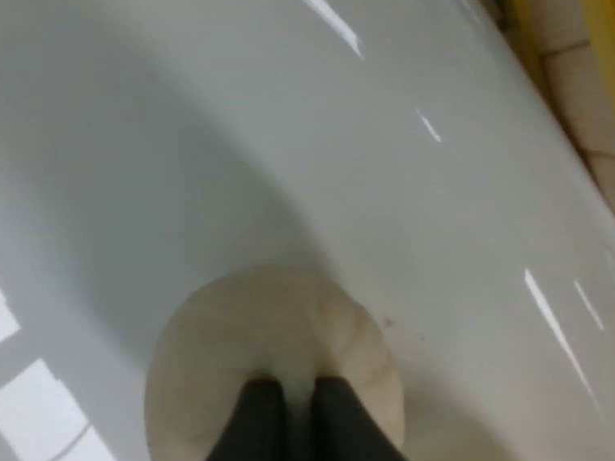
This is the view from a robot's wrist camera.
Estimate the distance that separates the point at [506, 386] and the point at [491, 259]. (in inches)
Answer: 1.1 inches
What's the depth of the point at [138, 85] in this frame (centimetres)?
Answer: 16.6 centimetres
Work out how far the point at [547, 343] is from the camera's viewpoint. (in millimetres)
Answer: 160 millimetres
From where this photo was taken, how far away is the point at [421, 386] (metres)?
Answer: 0.167 metres
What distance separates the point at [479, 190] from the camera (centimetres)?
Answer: 15.6 centimetres
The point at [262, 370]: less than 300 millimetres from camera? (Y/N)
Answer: Y
